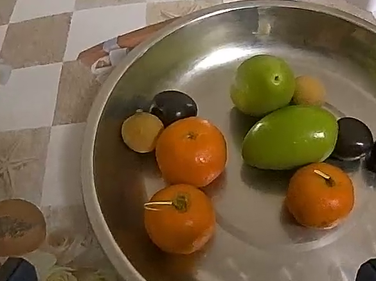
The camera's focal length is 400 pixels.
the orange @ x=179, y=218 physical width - 4cm
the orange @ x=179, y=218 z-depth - 19cm
